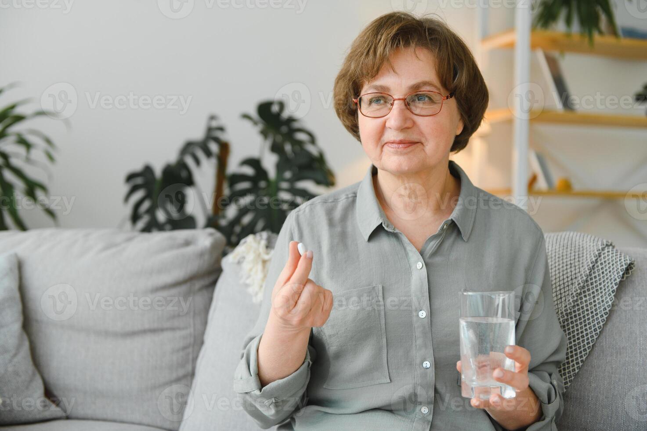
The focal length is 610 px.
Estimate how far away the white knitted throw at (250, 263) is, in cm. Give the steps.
Endpoints: (258, 232), (258, 303)
Physical size ≈ 18.9 cm
Apparent size = 303 - 232 = 71 px
Distance from the camera = focal length * physical size / apparent size = 610 * 18.9 / 71 = 162.4 cm
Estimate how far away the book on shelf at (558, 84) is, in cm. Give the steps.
Endpoints: (544, 51), (566, 111)
Physical size ≈ 35.8 cm
Apparent size = sqrt((566 - 544)^2 + (111 - 51)^2) = 64 px
Distance from the camera = focal length * physical size / apparent size = 610 * 35.8 / 64 = 341.2 cm
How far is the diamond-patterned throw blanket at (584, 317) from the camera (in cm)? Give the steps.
Endpoints: (548, 233), (567, 388)
Physical size ≈ 36.4 cm
Apparent size = sqrt((567 - 548)^2 + (388 - 233)^2) = 156 px
Distance from the camera = focal length * physical size / apparent size = 610 * 36.4 / 156 = 142.3 cm
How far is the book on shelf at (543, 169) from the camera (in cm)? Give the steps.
Endpoints: (534, 149), (547, 189)
Physical size ≈ 23.5 cm
Apparent size = sqrt((547 - 534)^2 + (189 - 149)^2) = 42 px
Distance from the camera = focal length * physical size / apparent size = 610 * 23.5 / 42 = 341.3 cm
